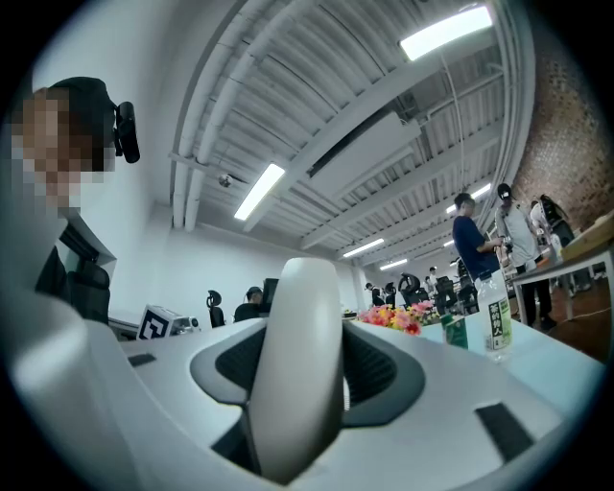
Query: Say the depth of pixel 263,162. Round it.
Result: 2.1 m
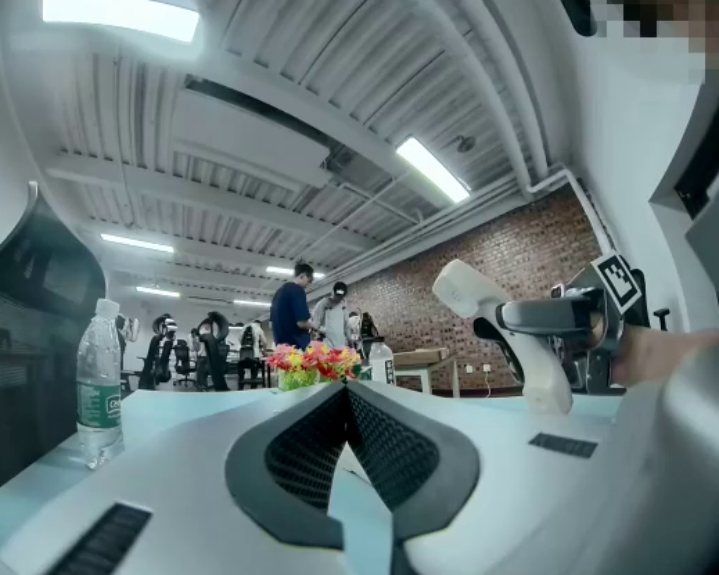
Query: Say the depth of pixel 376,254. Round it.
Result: 4.2 m
